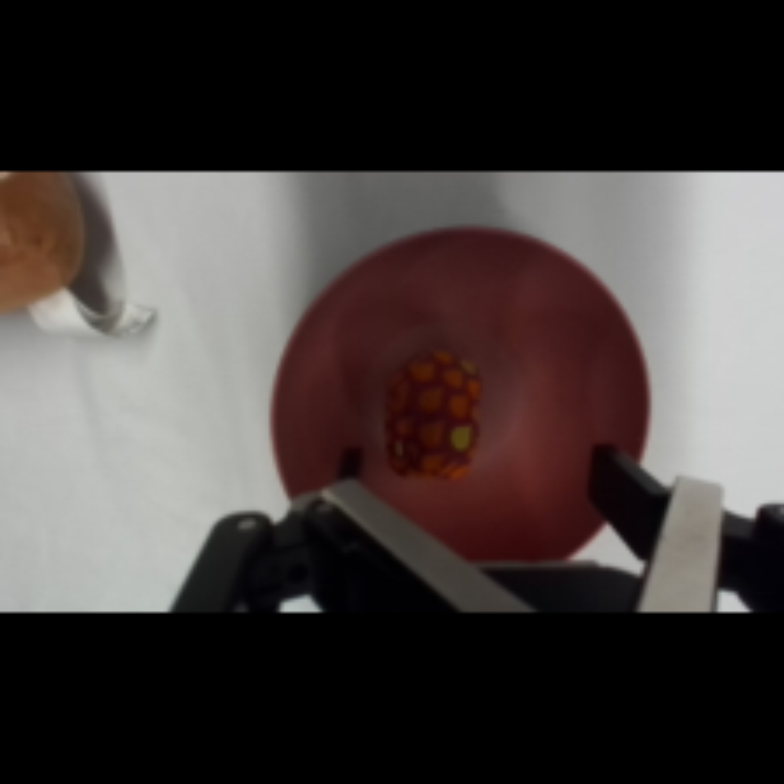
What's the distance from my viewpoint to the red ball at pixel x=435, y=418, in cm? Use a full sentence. The red ball at pixel x=435, y=418 sits 19 centimetres from the camera.
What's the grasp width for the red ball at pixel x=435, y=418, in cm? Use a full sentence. The breadth of the red ball at pixel x=435, y=418 is about 4 centimetres.
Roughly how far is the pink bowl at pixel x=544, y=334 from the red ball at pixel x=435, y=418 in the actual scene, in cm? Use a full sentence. Taking depth into account, the pink bowl at pixel x=544, y=334 and the red ball at pixel x=435, y=418 are 8 centimetres apart.
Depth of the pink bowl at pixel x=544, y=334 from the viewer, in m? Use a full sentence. The distance between the lens and the pink bowl at pixel x=544, y=334 is 0.22 metres.
